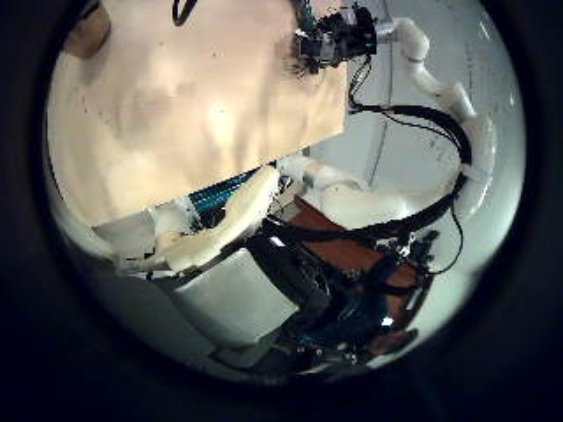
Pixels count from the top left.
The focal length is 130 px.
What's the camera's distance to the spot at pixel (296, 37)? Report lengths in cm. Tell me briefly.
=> The depth of the spot at pixel (296, 37) is 35.4 centimeters.
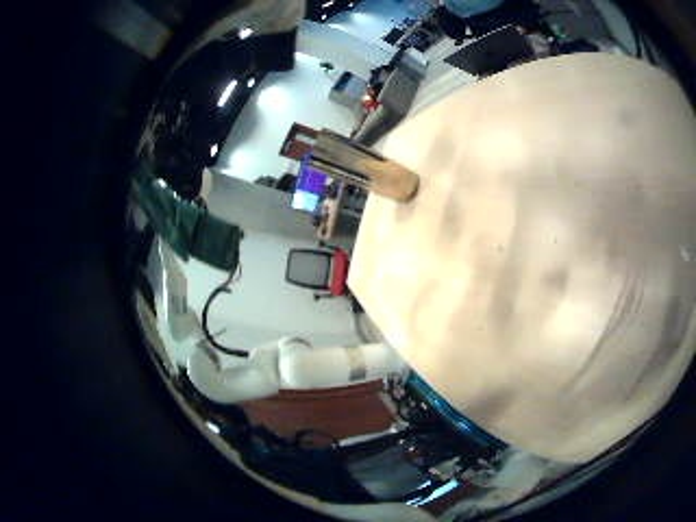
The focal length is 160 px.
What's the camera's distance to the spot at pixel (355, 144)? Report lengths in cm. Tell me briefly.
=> The depth of the spot at pixel (355, 144) is 33.7 centimeters.
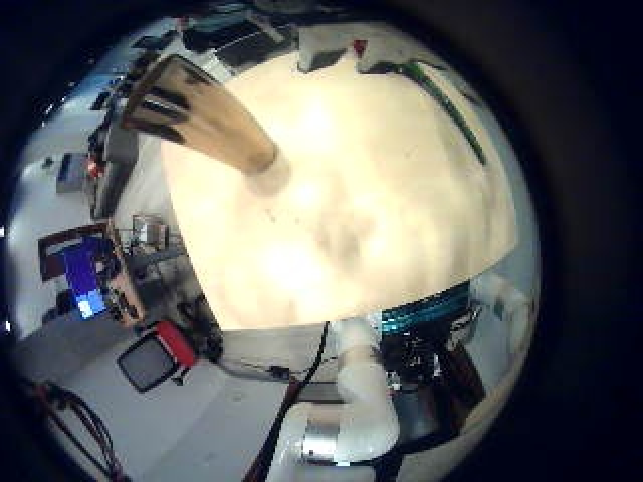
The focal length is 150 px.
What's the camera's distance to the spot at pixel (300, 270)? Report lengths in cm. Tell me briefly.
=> The depth of the spot at pixel (300, 270) is 33.1 centimeters.
